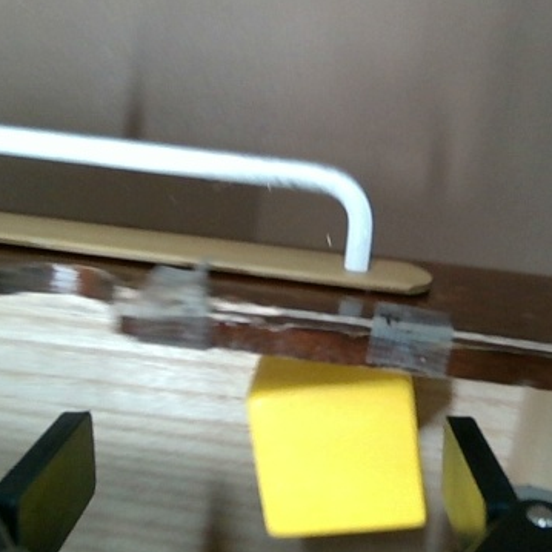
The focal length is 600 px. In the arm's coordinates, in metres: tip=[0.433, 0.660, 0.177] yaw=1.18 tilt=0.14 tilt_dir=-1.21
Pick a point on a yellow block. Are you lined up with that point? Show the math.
Yellow block: at (335, 449)
Going straight down, the gripper lands at: (289, 381)
Error right in the image ≈ 0.016 m
Error up in the image ≈ -0.023 m
Image right, in the arm's axes = (cos(yaw), sin(yaw)) = (cos(1.18), sin(1.18)) = (0.381, 0.925)
Image up, in the arm's axes = (-sin(yaw), cos(yaw)) = (-0.925, 0.381)
Move = error right × image right + error up × image up = 0.016 × (0.381, 0.925) + (-0.023) × (-0.925, 0.381) = (0.027, 0.006) m
Target = tip + move = (0.433, 0.660) + (0.027, 0.006) = (0.460, 0.666) m
Distance to move = √(0.027² + 0.006²) = 0.028 m
Lined up (within 0.02 m)? 0.028 ≥ 0.02, so no
